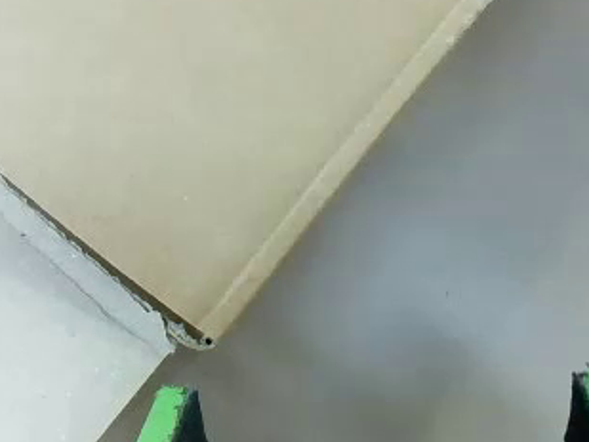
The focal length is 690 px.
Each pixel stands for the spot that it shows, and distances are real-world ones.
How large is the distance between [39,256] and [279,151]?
0.201ft

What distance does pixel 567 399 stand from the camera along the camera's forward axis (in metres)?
0.26

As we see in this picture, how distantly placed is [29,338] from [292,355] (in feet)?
0.40

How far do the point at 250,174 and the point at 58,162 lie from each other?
0.135 feet

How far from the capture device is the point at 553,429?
25.4cm

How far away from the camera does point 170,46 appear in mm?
142

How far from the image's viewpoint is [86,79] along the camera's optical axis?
0.453 feet

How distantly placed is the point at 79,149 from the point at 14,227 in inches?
1.25

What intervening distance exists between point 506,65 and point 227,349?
0.519 ft

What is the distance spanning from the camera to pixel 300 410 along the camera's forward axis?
0.25 metres

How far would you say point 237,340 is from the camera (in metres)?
0.25

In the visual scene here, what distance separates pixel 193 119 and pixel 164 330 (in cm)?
4.8

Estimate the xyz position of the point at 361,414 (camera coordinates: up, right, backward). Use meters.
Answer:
(-0.073, 0.024, -0.252)

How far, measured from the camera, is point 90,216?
14.0 cm

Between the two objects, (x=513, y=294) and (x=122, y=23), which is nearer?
(x=122, y=23)

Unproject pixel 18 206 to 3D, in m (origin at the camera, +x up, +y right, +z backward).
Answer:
(0.003, -0.065, -0.153)

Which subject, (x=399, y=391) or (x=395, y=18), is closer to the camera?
(x=395, y=18)

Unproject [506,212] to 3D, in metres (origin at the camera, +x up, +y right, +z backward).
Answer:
(0.003, 0.083, -0.262)

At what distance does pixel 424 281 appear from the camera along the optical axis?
0.847 ft

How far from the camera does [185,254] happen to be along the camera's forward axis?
14.6 centimetres
